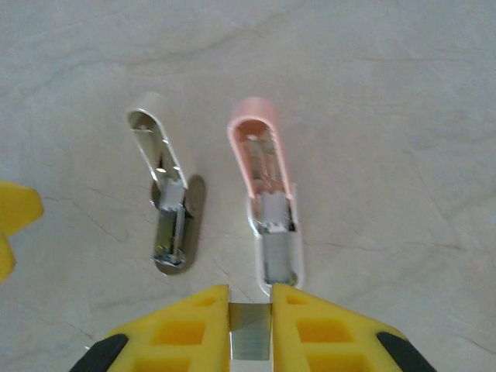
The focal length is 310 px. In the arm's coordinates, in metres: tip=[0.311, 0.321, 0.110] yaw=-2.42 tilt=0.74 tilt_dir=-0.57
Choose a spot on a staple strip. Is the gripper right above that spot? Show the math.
Staple strip: at (249, 334)
Going straight down, the gripper lands at: (250, 301)
Gap right in the picture ≈ -0.001 m
Gap up in the picture ≈ -0.011 m
Picture right, in the arm's axes = (cos(yaw), sin(yaw)) = (cos(-2.42), sin(-2.42)) = (-0.751, -0.661)
Picture up, in the arm's axes = (-sin(yaw), cos(yaw)) = (0.661, -0.751)
Move = gap right * picture right + gap up * picture up = -0.001 * (-0.751, -0.661) + (-0.011) * (0.661, -0.751) = (-0.007, 0.009) m
Goal = tip + move = (0.311, 0.321) + (-0.007, 0.009) = (0.304, 0.330) m
Distance to move = sqrt((-0.007)^2 + 0.009^2) = 0.011 m
Lined up (within 0.02 m)? 0.011 < 0.02, so yes
